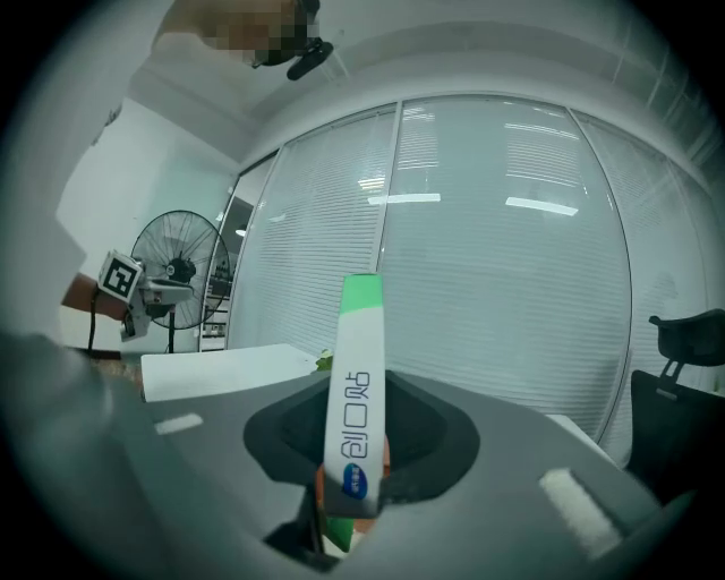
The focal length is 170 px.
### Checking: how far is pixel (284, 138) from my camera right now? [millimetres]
That's 1223 mm.

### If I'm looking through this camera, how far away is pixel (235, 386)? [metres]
About 0.318 m.

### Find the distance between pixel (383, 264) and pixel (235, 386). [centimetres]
About 60.1 cm, straight-line.

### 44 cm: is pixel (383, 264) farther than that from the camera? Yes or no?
Yes

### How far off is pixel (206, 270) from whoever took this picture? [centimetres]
142.1 cm.

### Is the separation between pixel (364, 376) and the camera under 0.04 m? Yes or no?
No

